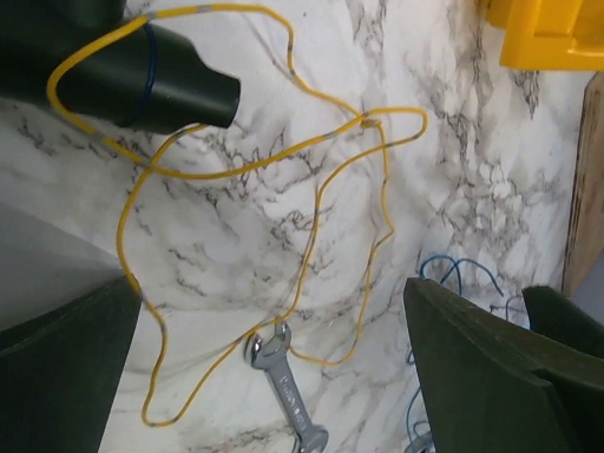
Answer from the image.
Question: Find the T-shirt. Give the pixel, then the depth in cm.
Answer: T-shirt not found

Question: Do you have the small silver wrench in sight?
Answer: Yep

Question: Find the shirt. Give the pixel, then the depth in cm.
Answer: Shirt not visible

